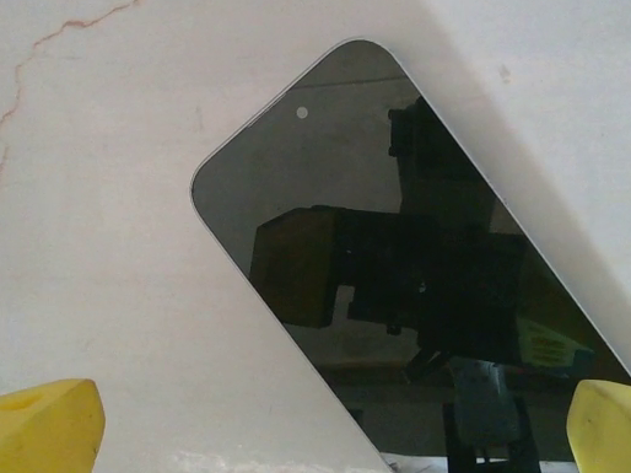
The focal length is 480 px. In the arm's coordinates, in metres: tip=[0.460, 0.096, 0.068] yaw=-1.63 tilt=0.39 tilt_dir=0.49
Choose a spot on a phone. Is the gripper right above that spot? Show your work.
Phone: at (418, 306)
Where the gripper would land: (368, 330)
Offset right in the picture: about 0.014 m
Offset up in the picture: about 0.008 m
Picture right, in the arm's axes = (cos(yaw), sin(yaw)) = (cos(-1.63), sin(-1.63)) = (-0.059, -0.998)
Picture up, in the arm's axes = (-sin(yaw), cos(yaw)) = (0.998, -0.059)
Move = offset right * picture right + offset up * picture up = 0.014 * (-0.059, -0.998) + 0.008 * (0.998, -0.059) = (0.007, -0.014) m
Target = tip + move = (0.460, 0.096) + (0.007, -0.014) = (0.467, 0.082) m
Length of the move = sqrt(0.007^2 + (-0.014)^2) = 0.016 m
Lined up (within 0.02 m)? 0.016 < 0.02, so yes
